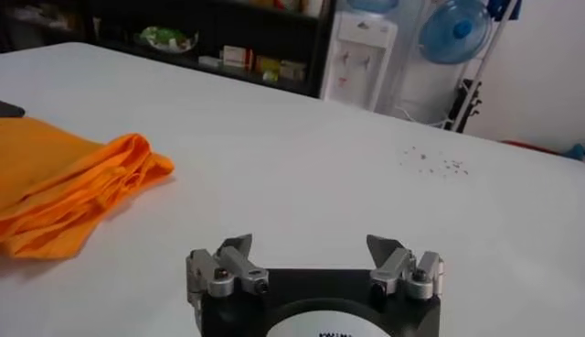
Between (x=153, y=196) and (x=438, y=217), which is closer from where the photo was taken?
(x=153, y=196)

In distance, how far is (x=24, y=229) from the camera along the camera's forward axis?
262 millimetres

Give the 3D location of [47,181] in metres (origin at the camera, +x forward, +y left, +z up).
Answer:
(0.298, 0.247, -0.010)

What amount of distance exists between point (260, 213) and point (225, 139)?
17.4 centimetres

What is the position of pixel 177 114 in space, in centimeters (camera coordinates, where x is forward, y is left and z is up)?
(52.3, 20.5, 10.0)

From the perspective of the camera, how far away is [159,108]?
0.529 meters

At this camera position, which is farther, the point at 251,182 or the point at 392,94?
the point at 392,94

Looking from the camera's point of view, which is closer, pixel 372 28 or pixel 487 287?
pixel 487 287

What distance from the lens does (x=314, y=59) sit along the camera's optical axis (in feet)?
5.182

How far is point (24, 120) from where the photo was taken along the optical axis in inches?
16.77

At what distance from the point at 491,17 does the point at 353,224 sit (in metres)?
1.408

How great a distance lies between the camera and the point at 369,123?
60.7 centimetres

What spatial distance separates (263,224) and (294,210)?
4.5cm

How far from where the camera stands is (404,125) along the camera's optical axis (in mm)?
624

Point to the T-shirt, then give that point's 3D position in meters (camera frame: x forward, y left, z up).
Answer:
(63,184), at (0.298, 0.231, -0.013)

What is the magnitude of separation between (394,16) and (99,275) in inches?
66.17

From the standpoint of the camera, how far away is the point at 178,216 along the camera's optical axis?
1.075 feet

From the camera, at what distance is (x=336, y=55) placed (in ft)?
4.862
